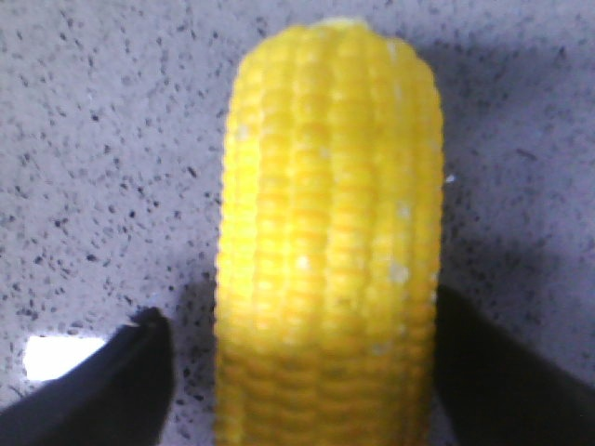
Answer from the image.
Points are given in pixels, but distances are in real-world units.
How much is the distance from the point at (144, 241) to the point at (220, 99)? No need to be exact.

2 inches

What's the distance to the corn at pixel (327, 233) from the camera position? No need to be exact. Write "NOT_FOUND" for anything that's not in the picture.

3 inches

